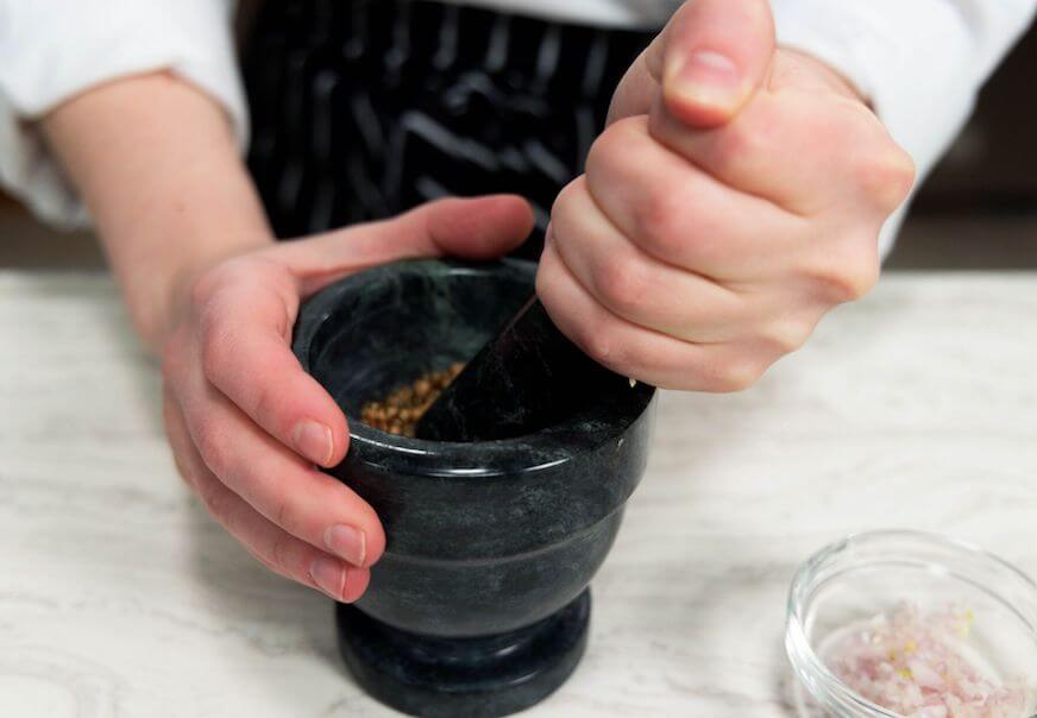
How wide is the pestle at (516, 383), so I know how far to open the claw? 1.3 in
